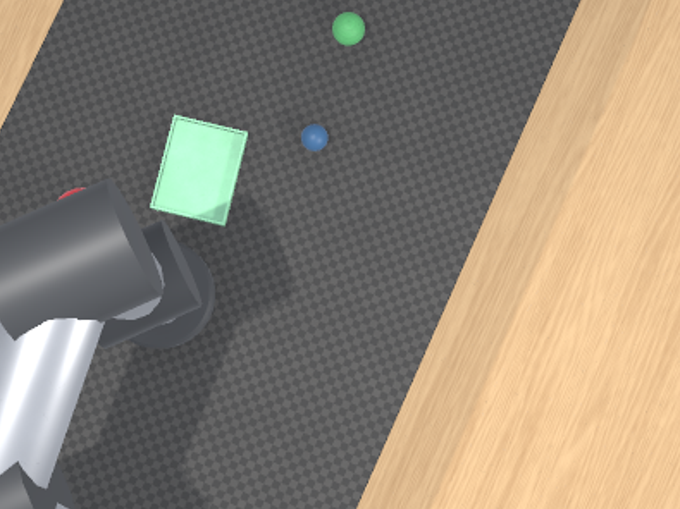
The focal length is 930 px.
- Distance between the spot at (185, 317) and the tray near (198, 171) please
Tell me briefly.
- approx 0.20 m
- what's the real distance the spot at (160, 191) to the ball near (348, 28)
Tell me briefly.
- Roughly 0.33 m in a straight line.
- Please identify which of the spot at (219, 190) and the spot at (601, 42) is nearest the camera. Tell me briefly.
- The spot at (219, 190), by the look of it.
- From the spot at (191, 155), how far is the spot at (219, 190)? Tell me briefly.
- It comes to 0.06 m.
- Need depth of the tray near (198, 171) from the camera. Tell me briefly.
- Roughly 1.24 m.
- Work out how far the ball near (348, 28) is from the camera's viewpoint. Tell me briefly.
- 1.22 m.
